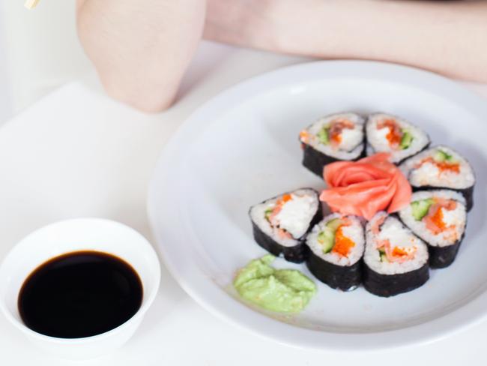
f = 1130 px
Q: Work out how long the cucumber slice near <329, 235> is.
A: Taking its longest dimension, the cucumber slice near <329, 235> measures about 2 cm.
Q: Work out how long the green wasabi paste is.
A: Taking its longest dimension, the green wasabi paste measures about 4 cm.
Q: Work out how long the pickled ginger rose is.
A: Taking its longest dimension, the pickled ginger rose measures about 5 cm.
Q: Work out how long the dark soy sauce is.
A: Taking its longest dimension, the dark soy sauce measures about 6 cm.
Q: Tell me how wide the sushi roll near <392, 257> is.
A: A gripper closing on the sushi roll near <392, 257> needs an opening of about 3 cm.
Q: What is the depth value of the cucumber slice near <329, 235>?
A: The estimated depth of the cucumber slice near <329, 235> from the camera is 62 cm.
